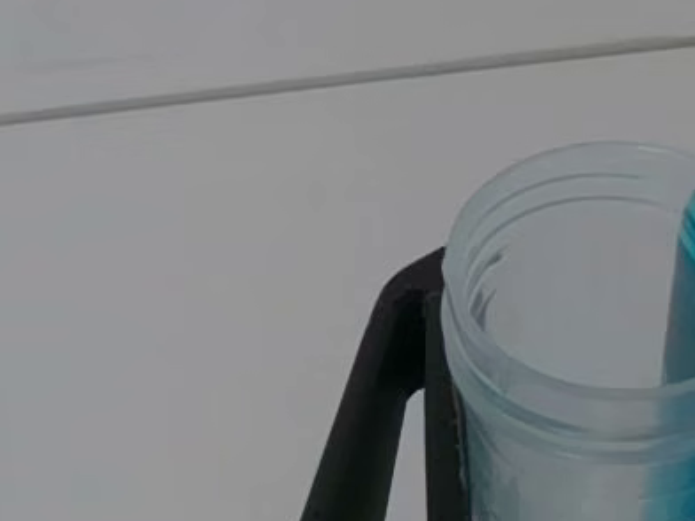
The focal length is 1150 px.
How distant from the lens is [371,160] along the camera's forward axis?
40.2 centimetres

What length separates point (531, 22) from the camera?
41.8cm

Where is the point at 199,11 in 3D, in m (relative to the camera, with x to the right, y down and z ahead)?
(-0.051, -0.089, 0.432)

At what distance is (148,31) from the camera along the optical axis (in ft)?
1.411

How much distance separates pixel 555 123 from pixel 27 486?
21.1cm

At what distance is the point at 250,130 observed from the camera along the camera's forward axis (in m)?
0.411

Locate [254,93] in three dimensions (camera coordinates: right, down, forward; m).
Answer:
(-0.031, -0.059, 0.419)

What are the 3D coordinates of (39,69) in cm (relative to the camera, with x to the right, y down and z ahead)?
(-10.6, -6.6, 42.7)

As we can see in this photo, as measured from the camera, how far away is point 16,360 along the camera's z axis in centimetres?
38.4

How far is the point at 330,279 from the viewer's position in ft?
1.264

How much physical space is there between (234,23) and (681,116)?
0.537 ft

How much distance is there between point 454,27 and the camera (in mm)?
420

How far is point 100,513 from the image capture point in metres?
0.361

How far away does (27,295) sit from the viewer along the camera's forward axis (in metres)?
0.393
